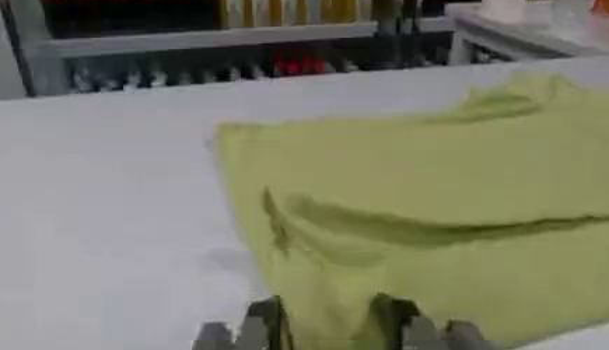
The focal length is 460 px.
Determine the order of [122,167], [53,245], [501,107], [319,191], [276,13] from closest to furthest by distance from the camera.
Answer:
1. [53,245]
2. [319,191]
3. [122,167]
4. [501,107]
5. [276,13]

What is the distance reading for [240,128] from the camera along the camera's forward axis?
448mm

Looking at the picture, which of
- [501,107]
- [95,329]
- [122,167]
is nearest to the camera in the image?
[95,329]

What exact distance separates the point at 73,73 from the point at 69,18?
0.286 m

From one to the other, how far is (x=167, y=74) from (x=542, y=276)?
130.3 cm

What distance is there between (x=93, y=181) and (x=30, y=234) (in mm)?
74

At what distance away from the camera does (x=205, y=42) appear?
1.242m

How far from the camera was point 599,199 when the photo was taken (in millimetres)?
331

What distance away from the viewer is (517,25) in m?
0.968

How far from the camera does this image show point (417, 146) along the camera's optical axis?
420 mm

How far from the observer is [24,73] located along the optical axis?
1.095 metres

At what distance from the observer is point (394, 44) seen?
1.295 m

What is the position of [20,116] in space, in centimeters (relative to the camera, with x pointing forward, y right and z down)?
(50.3, -30.9, -6.3)

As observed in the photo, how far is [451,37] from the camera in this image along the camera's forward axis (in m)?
1.507

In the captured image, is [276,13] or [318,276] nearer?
[318,276]

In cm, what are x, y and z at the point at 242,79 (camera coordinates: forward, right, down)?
(139.1, -18.3, -28.3)

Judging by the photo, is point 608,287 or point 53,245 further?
point 53,245

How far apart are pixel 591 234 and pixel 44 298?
1.093 feet

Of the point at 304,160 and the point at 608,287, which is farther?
the point at 304,160

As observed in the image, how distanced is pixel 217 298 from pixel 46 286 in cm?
9.9

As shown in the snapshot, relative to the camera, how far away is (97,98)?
551mm

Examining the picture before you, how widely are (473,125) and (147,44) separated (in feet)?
3.200

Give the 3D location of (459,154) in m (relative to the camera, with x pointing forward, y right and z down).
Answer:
(0.405, 0.136, -0.017)
